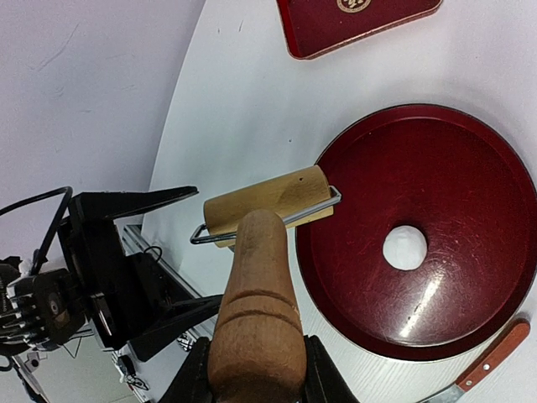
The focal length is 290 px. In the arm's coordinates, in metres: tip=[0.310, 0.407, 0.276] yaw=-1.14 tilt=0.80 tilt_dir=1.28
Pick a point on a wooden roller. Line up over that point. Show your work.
Wooden roller: pixel (255, 319)
Going straight down, the gripper lands at: (401, 253)
Offset right in the picture ≈ 0.005 m (measured in the arm's xy plane; from this camera angle, the point appears left of the landing spot)
Offset up in the picture ≈ 0.016 m (measured in the arm's xy plane; from this camera angle, the point appears below the landing spot)
Picture right, in the arm's axes = (cos(yaw), sin(yaw)) = (cos(-1.14), sin(-1.14)) = (0.418, -0.909)
Picture up, in the arm's axes = (-sin(yaw), cos(yaw)) = (0.909, 0.418)
Move = offset right · picture right + offset up · picture up = 0.005 · (0.418, -0.909) + 0.016 · (0.909, 0.418) = (0.017, 0.002) m
Goal = tip + move = (0.310, 0.407) + (0.017, 0.002) = (0.327, 0.409) m
Distance to move = √(0.017² + 0.002²) = 0.017 m
Lined up before the move (within 0.02 m)? 0.017 < 0.02, so yes
